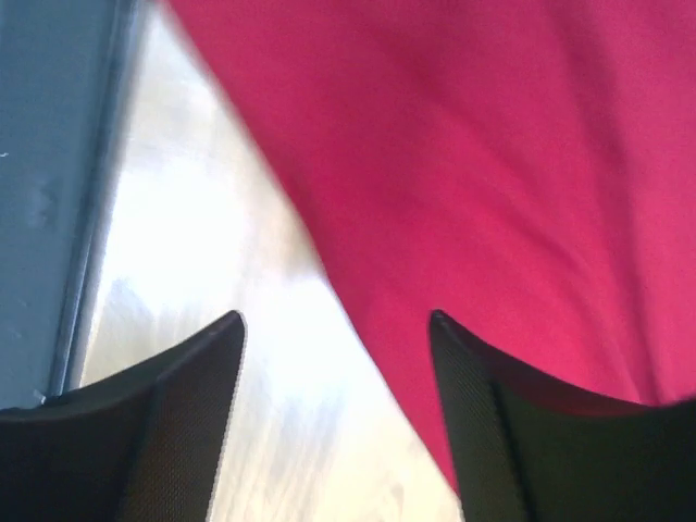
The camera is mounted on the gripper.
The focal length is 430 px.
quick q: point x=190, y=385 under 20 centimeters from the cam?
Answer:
yes
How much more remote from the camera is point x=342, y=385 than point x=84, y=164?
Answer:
approx. 4.5 centimeters
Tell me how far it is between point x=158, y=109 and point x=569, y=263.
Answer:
approx. 21.5 centimeters
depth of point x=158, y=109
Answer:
approx. 18.8 centimeters
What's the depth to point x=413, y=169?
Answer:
approx. 20.2 centimeters
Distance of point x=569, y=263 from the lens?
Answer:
approx. 22.4 centimeters
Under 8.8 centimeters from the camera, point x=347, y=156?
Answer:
no
